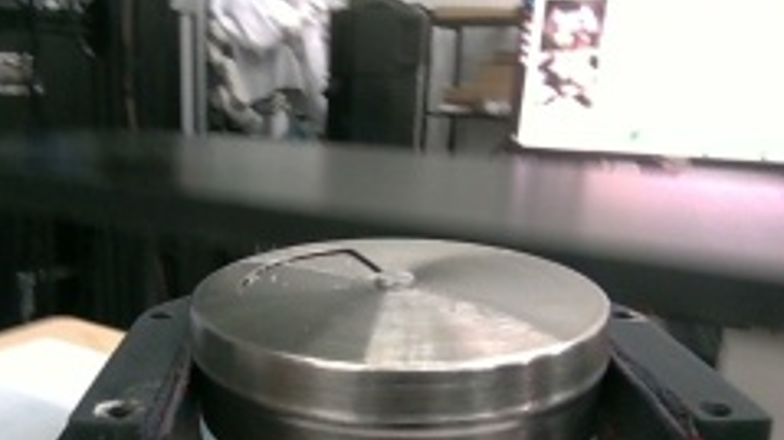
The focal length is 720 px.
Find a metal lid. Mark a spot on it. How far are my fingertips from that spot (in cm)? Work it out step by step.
Where the fingertips would meet: at (374, 348), depth ≈ 11.2 cm
Metal lid: at (401, 356), depth ≈ 7.2 cm
Ahead = object depth - fingertip depth = 7.2 - 11.2 = -4.0 cm
Right of the fingertips ≈ 0.0 cm
Down from the fingertips ≈ -0.2 cm
Straight-line distance = √(ahead² + right² + down²) = √((-4.0)² + 0.0² + (-0.2)²) = 4.0 cm
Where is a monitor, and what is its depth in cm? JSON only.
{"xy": [683, 64], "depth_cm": 134.8}
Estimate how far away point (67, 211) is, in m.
0.258
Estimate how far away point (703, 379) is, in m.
0.079
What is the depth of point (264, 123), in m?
2.610
